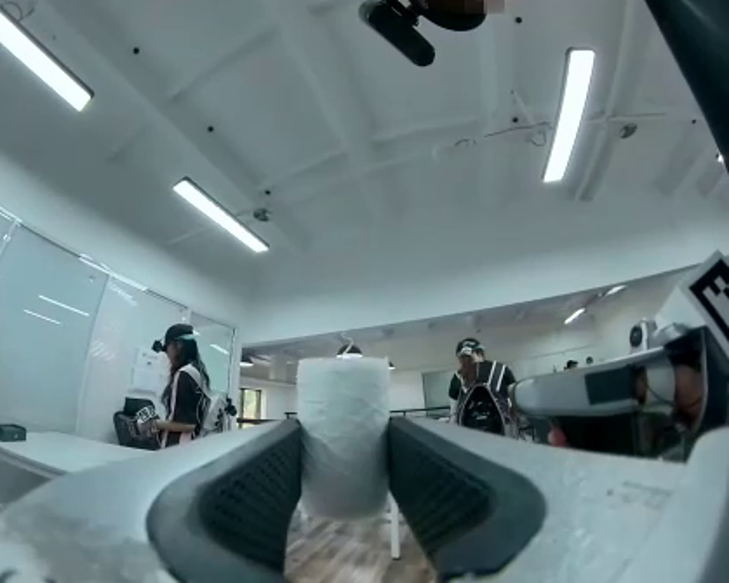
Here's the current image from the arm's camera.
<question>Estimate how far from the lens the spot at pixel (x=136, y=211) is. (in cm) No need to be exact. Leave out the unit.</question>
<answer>220</answer>
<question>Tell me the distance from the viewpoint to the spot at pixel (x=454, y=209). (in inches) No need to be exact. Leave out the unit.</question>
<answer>134</answer>
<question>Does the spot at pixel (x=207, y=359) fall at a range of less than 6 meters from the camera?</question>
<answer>Yes.</answer>
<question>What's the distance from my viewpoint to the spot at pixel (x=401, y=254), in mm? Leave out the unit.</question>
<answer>3375</answer>
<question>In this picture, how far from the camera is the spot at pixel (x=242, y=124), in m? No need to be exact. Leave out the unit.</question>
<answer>2.12</answer>
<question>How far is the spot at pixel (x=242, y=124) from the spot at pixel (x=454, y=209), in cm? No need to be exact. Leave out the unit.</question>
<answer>277</answer>
